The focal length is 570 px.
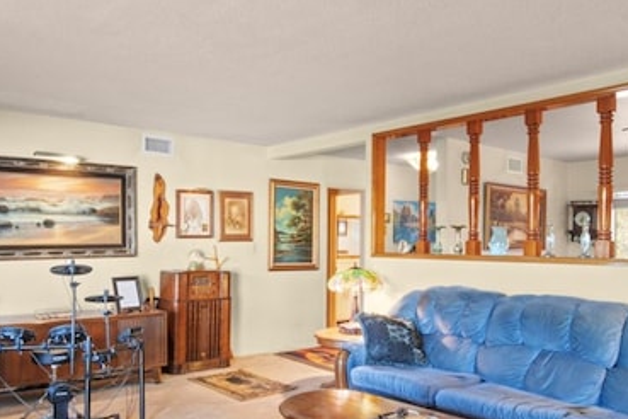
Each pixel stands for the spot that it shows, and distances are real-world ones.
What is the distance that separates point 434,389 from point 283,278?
3461 mm

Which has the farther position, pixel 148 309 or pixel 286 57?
pixel 148 309

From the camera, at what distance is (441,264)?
4.74 meters

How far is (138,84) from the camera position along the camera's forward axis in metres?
4.09

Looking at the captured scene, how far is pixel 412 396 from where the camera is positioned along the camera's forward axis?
3624mm

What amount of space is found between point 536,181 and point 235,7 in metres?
2.52

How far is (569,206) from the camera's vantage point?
335 inches

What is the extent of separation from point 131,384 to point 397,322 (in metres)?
2.61

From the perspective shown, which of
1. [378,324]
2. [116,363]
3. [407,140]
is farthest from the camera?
[407,140]

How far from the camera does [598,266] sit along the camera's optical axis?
3.82 m

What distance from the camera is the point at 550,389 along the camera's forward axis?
3.46m

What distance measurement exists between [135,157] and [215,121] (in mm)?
934

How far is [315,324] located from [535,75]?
4.18 meters

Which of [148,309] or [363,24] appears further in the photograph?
[148,309]

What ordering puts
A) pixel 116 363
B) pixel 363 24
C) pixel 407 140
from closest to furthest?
1. pixel 363 24
2. pixel 116 363
3. pixel 407 140

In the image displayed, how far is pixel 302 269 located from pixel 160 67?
3745mm

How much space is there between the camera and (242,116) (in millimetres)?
5137

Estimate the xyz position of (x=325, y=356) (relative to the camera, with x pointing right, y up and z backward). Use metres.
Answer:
(0.13, -1.69, -6.43)

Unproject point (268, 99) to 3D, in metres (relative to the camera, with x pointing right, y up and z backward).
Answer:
(-0.36, 0.84, -4.53)

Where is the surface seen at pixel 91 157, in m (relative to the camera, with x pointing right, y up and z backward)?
(-2.09, 0.48, -5.35)

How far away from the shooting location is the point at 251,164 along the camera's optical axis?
21.5 feet

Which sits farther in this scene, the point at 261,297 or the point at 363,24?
the point at 261,297

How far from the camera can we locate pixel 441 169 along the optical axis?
644cm
